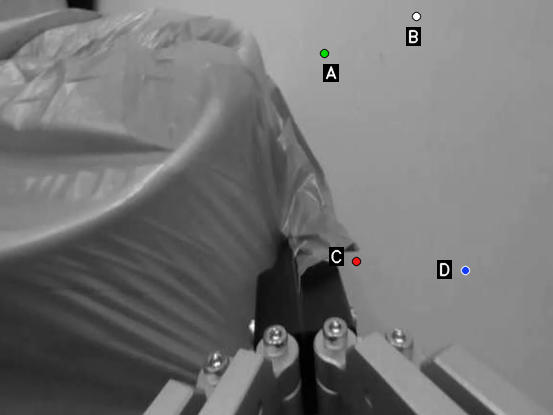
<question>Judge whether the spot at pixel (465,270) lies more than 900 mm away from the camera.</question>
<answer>no</answer>
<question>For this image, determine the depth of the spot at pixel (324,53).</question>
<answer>~561 mm</answer>
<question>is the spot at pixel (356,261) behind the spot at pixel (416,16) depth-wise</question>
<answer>yes</answer>
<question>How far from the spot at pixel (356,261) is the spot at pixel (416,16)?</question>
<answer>~337 mm</answer>
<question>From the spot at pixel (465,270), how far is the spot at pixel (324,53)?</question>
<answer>~385 mm</answer>
